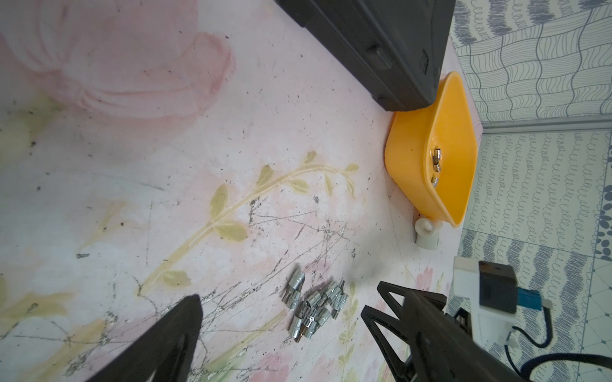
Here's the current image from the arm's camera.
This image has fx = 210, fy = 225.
From the camera's viewpoint, the closer of the spot at [191, 70] and the spot at [193, 341] is the spot at [193, 341].
Out of the spot at [247, 129] and the spot at [117, 28], closest to the camera is the spot at [117, 28].
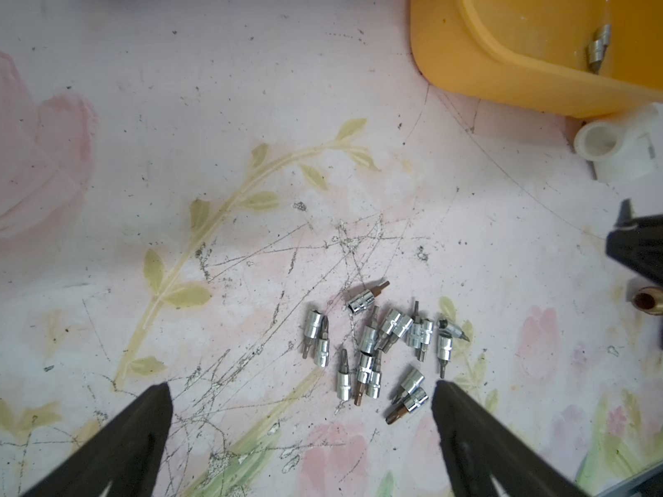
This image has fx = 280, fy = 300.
From the camera's viewpoint, the closer of the spot at [548, 195] and the spot at [274, 121] is the spot at [274, 121].
Out of the spot at [235, 216] and the spot at [448, 452], closest to the camera is the spot at [448, 452].
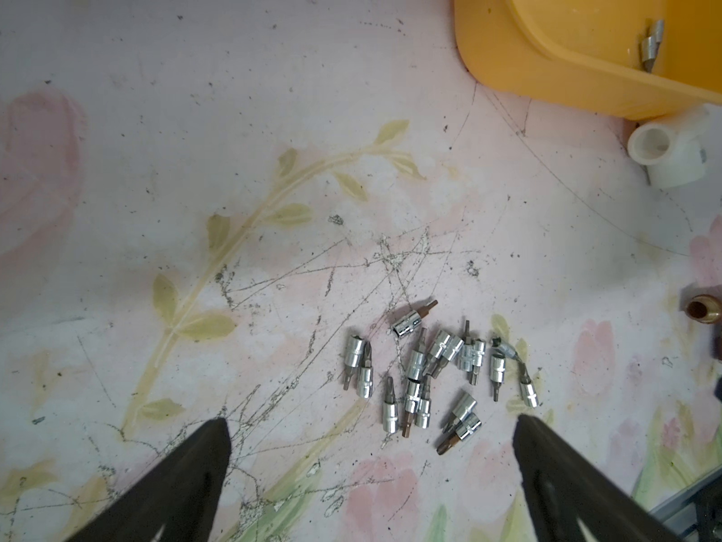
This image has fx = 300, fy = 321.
From the camera's viewpoint, the closer of the spot at [407, 477] and the spot at [12, 314] is the spot at [12, 314].
Out of the spot at [276, 316] and the spot at [591, 18], closest to the camera is the spot at [276, 316].
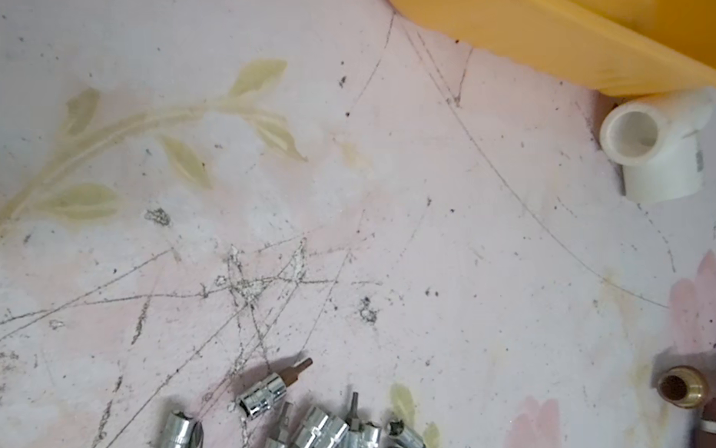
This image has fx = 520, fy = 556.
From the camera's viewpoint, the closer of the spot at [672, 180] and the spot at [310, 157] is the spot at [310, 157].
Out of the spot at [339, 393] and the spot at [581, 409], closest to the camera is the spot at [339, 393].
